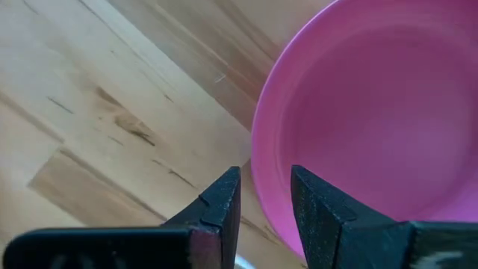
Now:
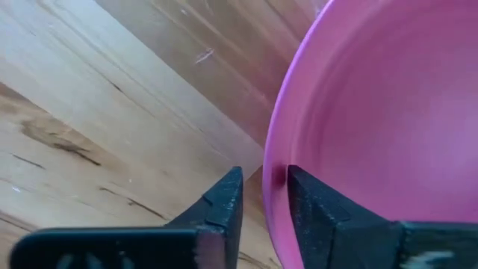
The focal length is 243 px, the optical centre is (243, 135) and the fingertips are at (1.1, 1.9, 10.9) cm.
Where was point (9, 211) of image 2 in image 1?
[105, 173]
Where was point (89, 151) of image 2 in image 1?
[149, 136]
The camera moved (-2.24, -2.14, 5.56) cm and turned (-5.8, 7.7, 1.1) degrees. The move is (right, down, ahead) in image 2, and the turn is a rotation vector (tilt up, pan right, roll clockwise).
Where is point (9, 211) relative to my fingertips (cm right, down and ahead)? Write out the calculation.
Same point in image 1: (105, 173)
Lens distortion: small
With the camera's turn undone = (105, 173) rotated by (5.8, -7.7, -1.1) degrees = (61, 154)
Shift in y = 154 - 211 = -57 px
Pixels from centre = 154 - 135 = 19 px
Depth = (focal length × move down - pixels from centre × move ahead) / shift = (243 × (-2.14) - 19 × 5.56) / (-57) = (-520.02 - 105.64) / (-57) = -625.66 / (-57) = 11.0 cm
Right of the camera = (x - centre x) × depth / focal length = (9 - 243) × 11.0 / 243 = -10.6 cm
Down from the camera = (y - centre y) × depth / focal length = (211 - 135) × 11.0 / 243 = 3.4 cm
From the fingertips = (right, down, depth) - fingertips = (-10.6, 3.4, 11.0) - (1.1, 1.9, 10.9) = (-11.7, 1.5, 0.1) cm
Would the fingertips close on that exact spot? no
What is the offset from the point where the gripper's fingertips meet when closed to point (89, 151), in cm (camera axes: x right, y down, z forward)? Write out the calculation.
Same point in image 1: (149, 136)
Lens distortion: small
With the camera's turn undone = (149, 136) rotated by (5.8, -7.7, -1.1) degrees = (108, 113)
Shift in y = 113 - 151 = -38 px
Pixels from centre = 113 - 135 = -22 px
Depth = (focal length × move down - pixels from centre × move ahead) / shift = (243 × (-2.14) - (-22) × 5.56) / (-38) = (-520.02 - (-122.32)) / (-38) = -397.7 / (-38) = 10.5 cm
Right of the camera = (x - centre x) × depth / focal length = (89 - 243) × 10.5 / 243 = -6.7 cm
Down from the camera = (y - centre y) × depth / focal length = (151 - 135) × 10.5 / 243 = 0.7 cm
From the fingertips = (right, down, depth) - fingertips = (-6.7, 0.7, 10.5) - (1.1, 1.9, 10.9) = (-7.8, -1.2, -0.4) cm
Would the fingertips close on that exact spot? no
